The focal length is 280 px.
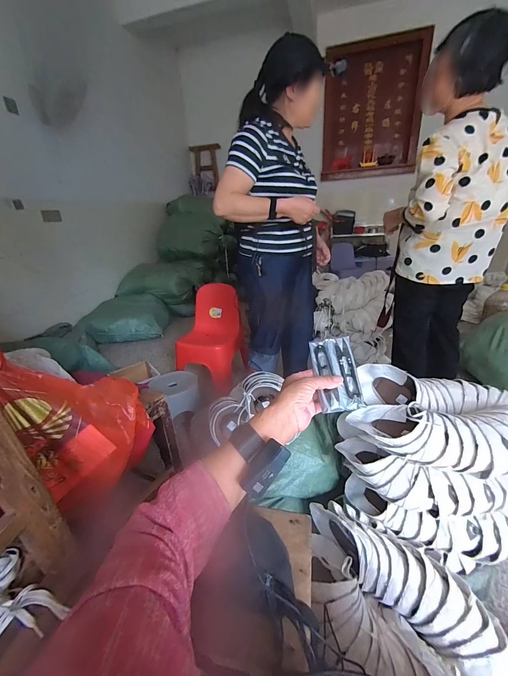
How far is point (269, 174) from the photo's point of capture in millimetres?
1028

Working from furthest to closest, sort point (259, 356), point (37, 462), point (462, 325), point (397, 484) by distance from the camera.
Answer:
1. point (462, 325)
2. point (259, 356)
3. point (397, 484)
4. point (37, 462)

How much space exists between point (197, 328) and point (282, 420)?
1.435m

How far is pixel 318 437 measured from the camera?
1.018m

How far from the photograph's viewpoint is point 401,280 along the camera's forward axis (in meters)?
1.159

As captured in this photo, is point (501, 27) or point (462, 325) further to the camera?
point (462, 325)

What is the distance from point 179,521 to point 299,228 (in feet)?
3.472

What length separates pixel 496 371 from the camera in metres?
1.415

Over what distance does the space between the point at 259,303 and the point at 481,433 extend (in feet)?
2.739

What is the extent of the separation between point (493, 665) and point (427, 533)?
23.6 cm

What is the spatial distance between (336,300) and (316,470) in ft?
3.474

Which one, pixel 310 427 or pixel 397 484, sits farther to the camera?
pixel 310 427

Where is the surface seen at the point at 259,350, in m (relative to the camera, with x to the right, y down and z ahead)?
(0.027, 0.063, 1.377)

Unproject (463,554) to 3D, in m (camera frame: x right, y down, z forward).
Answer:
(0.563, 0.582, 0.754)

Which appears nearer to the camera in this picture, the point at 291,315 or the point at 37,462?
the point at 37,462

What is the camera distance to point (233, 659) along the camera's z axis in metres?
0.432

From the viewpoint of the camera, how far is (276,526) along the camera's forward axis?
55.6cm

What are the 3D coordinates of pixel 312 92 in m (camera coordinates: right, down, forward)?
(0.209, -0.883, 1.009)

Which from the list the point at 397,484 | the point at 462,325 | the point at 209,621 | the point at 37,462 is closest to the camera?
the point at 209,621

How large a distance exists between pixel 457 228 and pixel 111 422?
122.8 centimetres

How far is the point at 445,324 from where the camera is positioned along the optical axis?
3.794 ft

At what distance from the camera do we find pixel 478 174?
888mm

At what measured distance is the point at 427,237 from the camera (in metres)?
1.010
